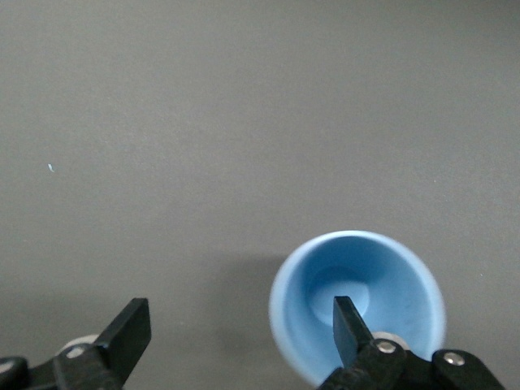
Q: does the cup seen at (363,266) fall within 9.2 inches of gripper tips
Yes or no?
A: Yes.
